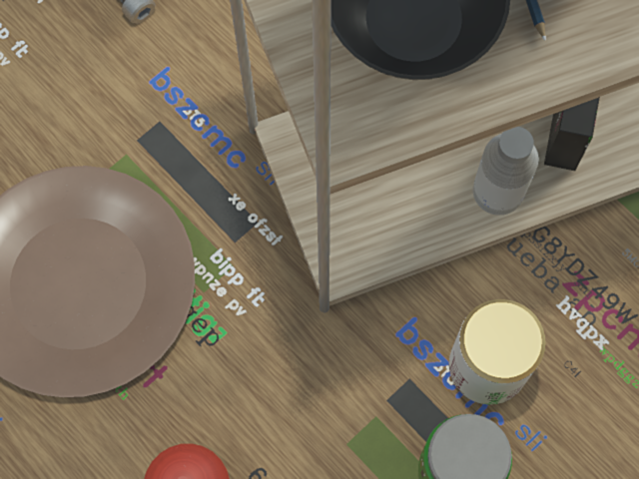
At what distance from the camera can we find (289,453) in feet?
3.939

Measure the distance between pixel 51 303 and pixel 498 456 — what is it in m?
0.446

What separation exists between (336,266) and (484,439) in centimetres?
23.0

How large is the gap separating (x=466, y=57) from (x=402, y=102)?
0.056 m

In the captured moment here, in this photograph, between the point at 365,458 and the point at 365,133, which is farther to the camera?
the point at 365,458

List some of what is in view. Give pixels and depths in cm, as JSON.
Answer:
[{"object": "bottle", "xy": [505, 172], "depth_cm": 115.9}, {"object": "plate", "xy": [88, 280], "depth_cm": 124.7}]

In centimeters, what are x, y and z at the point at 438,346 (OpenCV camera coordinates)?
(11.2, 10.1, 123.0)

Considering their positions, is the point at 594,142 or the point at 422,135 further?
the point at 594,142

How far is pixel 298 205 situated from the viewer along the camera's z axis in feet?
4.120

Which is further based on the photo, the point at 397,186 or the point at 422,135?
the point at 397,186

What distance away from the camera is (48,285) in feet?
4.088

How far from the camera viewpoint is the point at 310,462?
3.931 ft

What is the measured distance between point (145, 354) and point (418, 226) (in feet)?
0.938

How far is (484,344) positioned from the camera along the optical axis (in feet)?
3.667

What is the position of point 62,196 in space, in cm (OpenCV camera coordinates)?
(-24.9, -4.2, 126.5)

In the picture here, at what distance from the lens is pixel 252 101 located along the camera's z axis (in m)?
1.219

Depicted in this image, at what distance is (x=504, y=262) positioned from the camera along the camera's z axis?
1254 mm

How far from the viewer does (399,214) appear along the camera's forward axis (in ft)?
4.109
